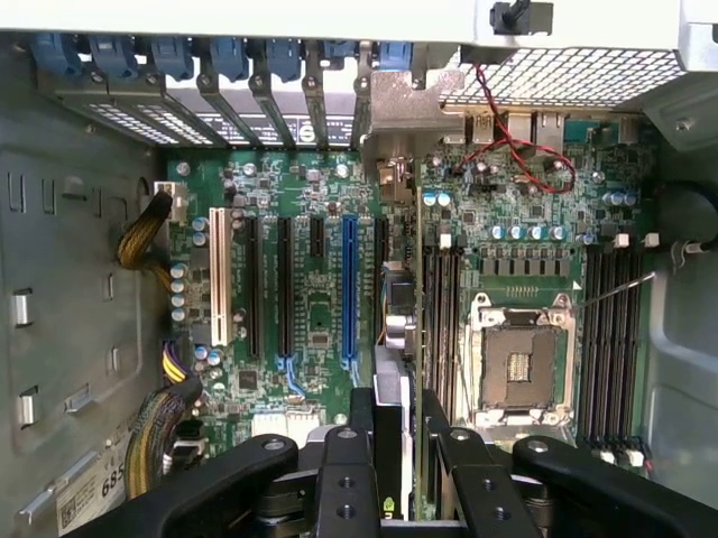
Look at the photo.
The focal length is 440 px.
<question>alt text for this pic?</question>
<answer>A black gripper reaches into an open computer case with a green motherboard inside.</answer>
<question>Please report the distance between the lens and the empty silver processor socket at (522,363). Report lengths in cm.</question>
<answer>29.7 cm</answer>
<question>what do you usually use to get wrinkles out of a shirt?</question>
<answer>an iron</answer>
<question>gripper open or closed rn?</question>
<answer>It looks mostly closed, with an upright card between its fingers.</answer>
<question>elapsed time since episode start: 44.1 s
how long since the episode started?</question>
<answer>It's been 44.1 s since the episode started.</answer>
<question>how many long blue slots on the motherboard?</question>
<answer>just one</answer>
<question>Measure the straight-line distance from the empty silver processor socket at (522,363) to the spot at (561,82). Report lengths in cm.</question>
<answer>17.6 cm</answer>
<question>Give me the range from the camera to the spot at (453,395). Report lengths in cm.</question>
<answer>29.6 cm</answer>
